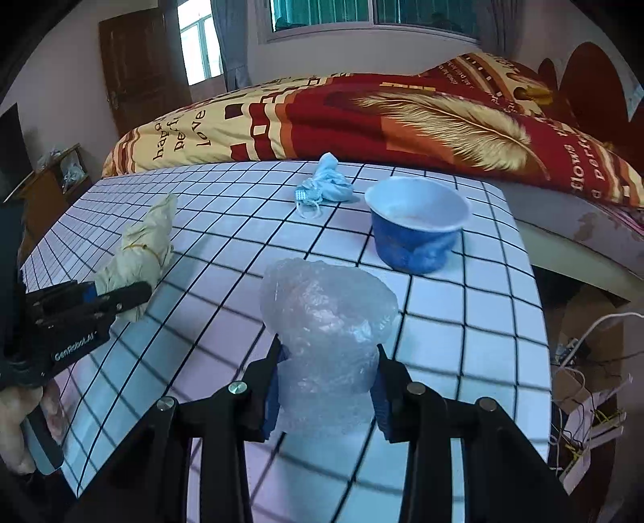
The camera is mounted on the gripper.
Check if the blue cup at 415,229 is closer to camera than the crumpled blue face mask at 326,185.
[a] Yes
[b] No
a
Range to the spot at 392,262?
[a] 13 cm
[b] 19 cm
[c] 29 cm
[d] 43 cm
b
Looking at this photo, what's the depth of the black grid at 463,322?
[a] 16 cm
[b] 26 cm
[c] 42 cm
a
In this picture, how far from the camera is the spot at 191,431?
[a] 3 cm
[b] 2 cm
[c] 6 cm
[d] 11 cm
c
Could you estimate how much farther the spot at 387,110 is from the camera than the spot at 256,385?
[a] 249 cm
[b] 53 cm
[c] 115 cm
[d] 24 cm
d
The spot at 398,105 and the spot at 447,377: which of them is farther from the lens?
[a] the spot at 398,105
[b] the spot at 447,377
a
